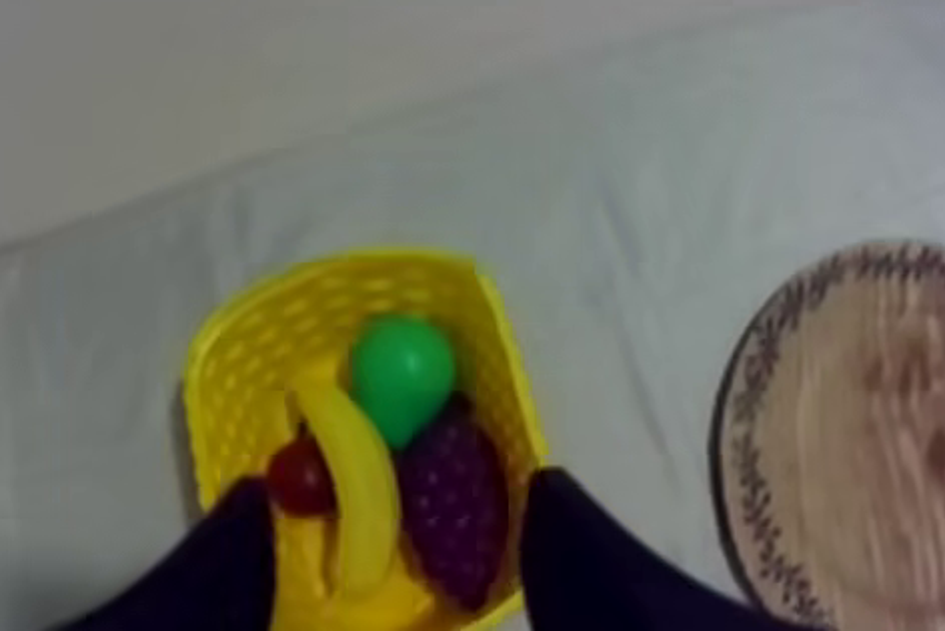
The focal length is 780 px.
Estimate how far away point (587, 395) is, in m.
0.509
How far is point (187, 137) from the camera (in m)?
0.615
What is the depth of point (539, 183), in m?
0.591
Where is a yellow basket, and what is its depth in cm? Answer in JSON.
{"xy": [233, 379], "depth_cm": 46.2}
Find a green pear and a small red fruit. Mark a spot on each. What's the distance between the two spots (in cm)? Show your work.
Green pear: at (401, 377), depth ≈ 47.1 cm
Small red fruit: at (297, 473), depth ≈ 47.3 cm
Offset across the image ≈ 9.0 cm
Depth offset = 47.3 - 47.1 = 0.2 cm
Distance = sqrt(offset across the image^2 + depth offset^2) = sqrt(9.0^2 + 0.2^2) = 9.0 cm
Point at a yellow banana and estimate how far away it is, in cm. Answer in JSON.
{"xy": [351, 481], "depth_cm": 45.6}
